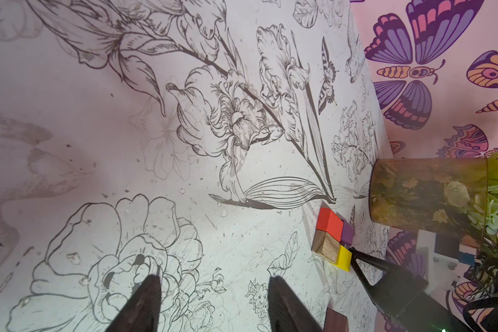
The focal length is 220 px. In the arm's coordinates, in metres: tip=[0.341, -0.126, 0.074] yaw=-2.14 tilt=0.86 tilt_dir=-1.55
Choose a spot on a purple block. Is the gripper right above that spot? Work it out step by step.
Purple block: at (348, 229)
Where the gripper would land: (147, 245)
Error right in the image ≈ 0.344 m
Error up in the image ≈ -0.063 m (measured parallel to the ground, though from here the point appears above the landing spot)
Image right, in the arm's axes = (cos(yaw), sin(yaw)) = (cos(-2.14), sin(-2.14)) = (-0.539, -0.842)
Image up, in the arm's axes = (-sin(yaw), cos(yaw)) = (0.842, -0.539)
Move = error right · image right + error up · image up = 0.344 · (-0.539, -0.842) + (-0.063) · (0.842, -0.539) = (-0.238, -0.256) m
Target = tip + move = (0.341, -0.126) + (-0.238, -0.256) = (0.103, -0.382) m
Length of the move = √((-0.238)² + (-0.256)²) = 0.350 m
Lined up (within 0.02 m)? 0.350 ≥ 0.02, so no
